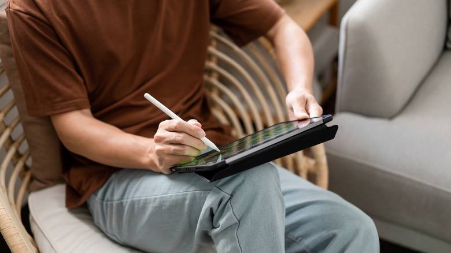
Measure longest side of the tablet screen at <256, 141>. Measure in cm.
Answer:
24.2 centimetres
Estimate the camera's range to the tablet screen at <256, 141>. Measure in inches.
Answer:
38.1 inches
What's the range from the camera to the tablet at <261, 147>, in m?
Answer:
0.909 metres
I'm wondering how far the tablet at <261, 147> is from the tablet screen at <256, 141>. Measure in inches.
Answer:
2.3 inches
